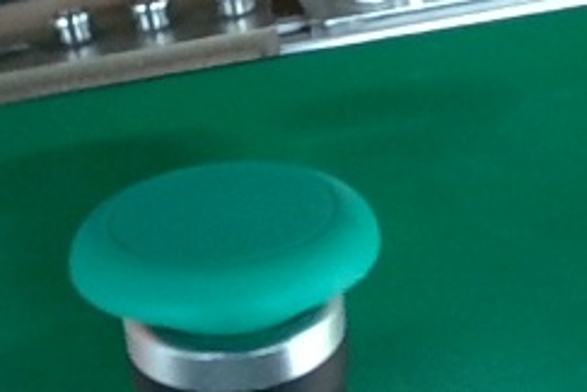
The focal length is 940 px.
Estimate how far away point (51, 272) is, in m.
0.178
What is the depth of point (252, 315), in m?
0.112
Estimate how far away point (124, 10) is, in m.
0.174
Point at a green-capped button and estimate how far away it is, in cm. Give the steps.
Position in the image: (218, 250)
Opposite edges: (73, 249), (378, 249)
Apparent size = 378 - 73 = 305 px
Physical size ≈ 3.9 cm
Distance from the camera = focal length × physical size / apparent size = 940 × 3.9 / 305 = 12.0 cm
